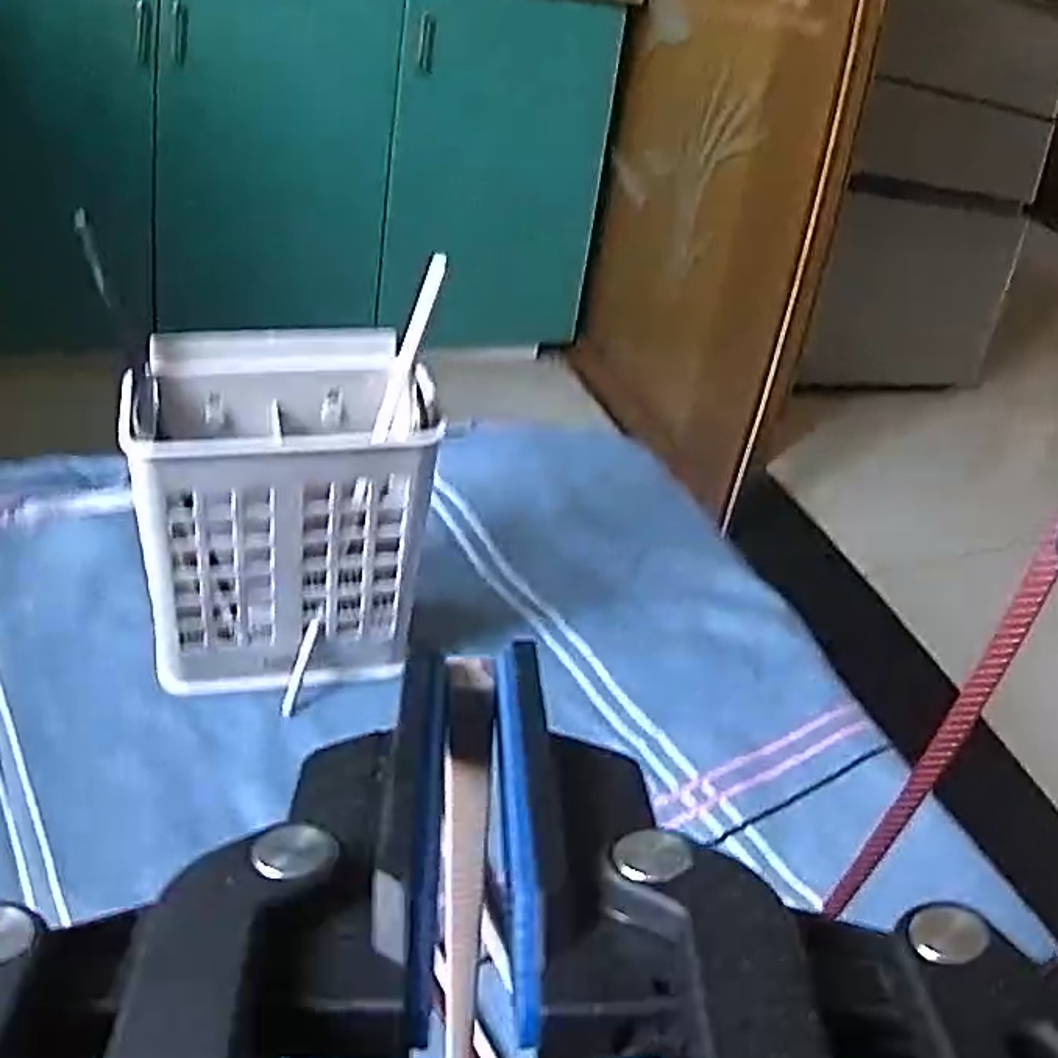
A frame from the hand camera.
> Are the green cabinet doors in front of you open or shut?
Shut
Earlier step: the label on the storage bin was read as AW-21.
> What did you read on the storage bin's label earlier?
AW-21
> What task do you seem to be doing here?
Putting stick-like items into a basket
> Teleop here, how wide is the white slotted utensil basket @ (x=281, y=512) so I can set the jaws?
13.5 cm
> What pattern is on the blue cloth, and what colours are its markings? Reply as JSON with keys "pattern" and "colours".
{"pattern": "stripes", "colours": ["white", "pink"]}
